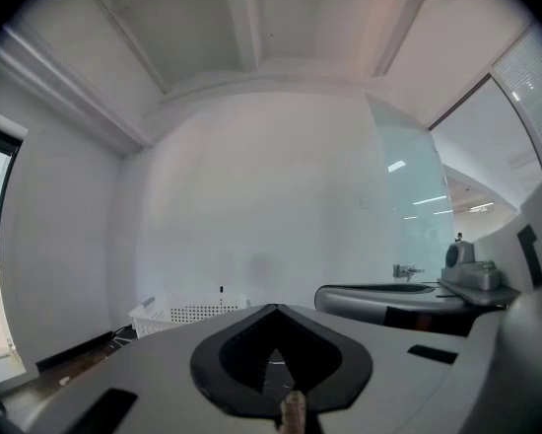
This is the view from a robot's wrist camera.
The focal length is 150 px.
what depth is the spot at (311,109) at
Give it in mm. 1115 millimetres
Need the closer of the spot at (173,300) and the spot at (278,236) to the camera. The spot at (173,300)
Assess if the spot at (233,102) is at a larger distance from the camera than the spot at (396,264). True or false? True
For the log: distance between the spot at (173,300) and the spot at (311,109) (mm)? 1586 millimetres
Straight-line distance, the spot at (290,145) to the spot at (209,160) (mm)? 622 millimetres
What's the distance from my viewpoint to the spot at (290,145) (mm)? 1061 millimetres
